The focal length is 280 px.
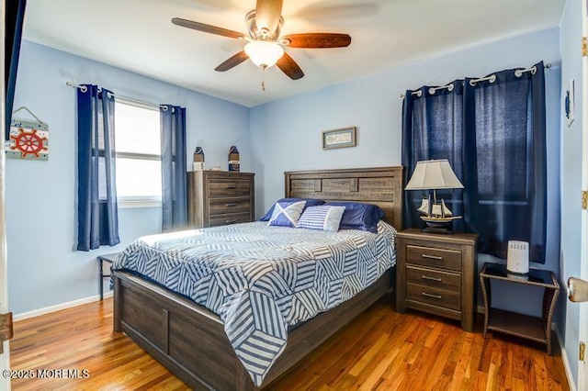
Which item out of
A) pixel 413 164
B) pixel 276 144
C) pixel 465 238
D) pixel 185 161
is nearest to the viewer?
pixel 465 238

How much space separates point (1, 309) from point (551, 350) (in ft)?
9.88

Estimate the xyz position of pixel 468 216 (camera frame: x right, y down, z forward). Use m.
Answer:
(1.65, 0.20, 2.68)

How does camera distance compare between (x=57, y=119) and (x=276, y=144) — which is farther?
(x=276, y=144)

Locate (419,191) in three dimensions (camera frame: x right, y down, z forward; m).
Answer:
(1.32, -0.04, 2.97)

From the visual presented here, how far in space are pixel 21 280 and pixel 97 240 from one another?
2.14ft

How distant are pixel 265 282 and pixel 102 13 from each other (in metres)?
2.40

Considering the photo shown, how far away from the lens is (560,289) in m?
2.11

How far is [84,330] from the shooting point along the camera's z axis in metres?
2.39

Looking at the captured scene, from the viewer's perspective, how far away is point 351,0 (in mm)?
2061

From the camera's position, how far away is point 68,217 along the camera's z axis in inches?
112

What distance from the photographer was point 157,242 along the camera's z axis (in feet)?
7.19

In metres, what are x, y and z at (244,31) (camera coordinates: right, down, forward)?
(-0.43, -1.42, 2.45)

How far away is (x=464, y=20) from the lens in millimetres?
2314

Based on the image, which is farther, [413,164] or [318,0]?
[413,164]

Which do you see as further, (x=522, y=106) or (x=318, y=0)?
(x=522, y=106)

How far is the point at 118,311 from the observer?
2312 millimetres

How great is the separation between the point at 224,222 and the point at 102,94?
1.99m

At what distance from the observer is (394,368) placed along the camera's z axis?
1875 mm

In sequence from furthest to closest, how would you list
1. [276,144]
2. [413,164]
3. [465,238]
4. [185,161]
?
[276,144] > [185,161] > [413,164] > [465,238]

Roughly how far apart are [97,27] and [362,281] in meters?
3.06

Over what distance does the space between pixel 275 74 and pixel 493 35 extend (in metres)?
2.20

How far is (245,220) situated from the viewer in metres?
4.14
